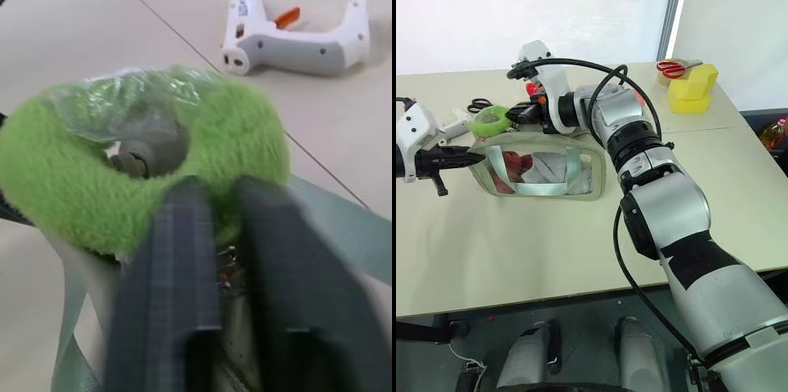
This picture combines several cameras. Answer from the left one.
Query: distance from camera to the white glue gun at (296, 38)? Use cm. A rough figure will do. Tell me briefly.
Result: Its depth is about 36cm.
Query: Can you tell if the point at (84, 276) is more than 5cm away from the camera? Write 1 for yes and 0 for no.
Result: 1
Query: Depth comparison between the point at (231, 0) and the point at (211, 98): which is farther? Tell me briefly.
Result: The farther one is the point at (231, 0).
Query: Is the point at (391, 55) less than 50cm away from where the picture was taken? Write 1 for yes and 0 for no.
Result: 1
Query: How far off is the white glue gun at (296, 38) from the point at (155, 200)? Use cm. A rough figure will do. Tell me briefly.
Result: Roughly 30cm in a straight line.
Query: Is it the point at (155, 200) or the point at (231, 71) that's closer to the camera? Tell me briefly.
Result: That's the point at (155, 200).
